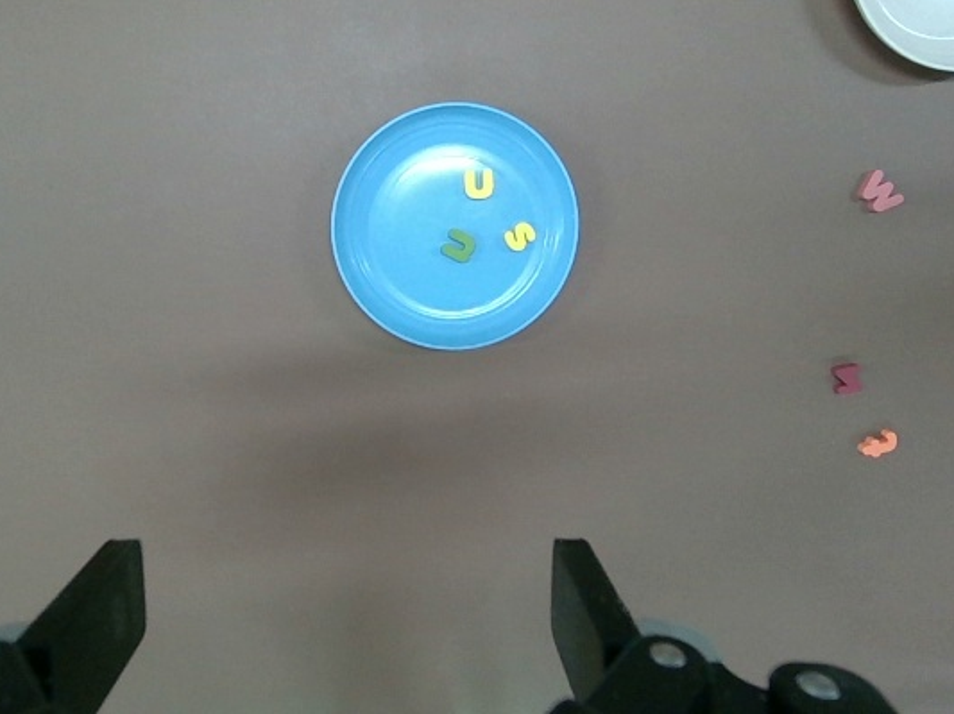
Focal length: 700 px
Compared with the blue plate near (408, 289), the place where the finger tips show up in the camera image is lower.
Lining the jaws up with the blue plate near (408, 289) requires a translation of 0.9 inches to the right and 1.1 inches up.
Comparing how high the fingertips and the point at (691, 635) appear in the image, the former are higher.
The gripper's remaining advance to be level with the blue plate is 16.4 inches.
